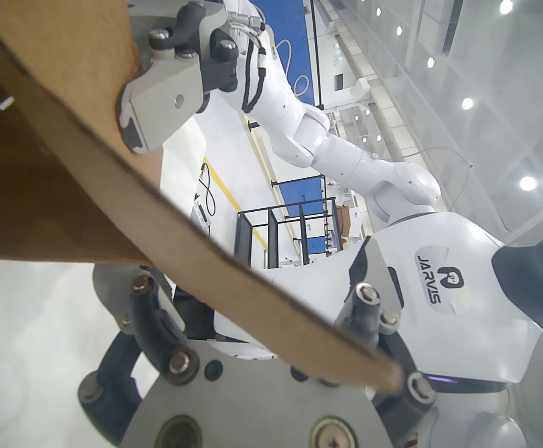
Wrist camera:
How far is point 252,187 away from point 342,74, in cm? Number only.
457.3
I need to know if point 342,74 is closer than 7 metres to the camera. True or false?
True.
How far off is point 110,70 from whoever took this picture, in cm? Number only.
6.0
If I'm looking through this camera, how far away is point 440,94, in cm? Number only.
352.3
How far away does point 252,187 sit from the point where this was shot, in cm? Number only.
300.2
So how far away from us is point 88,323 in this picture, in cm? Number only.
24.2
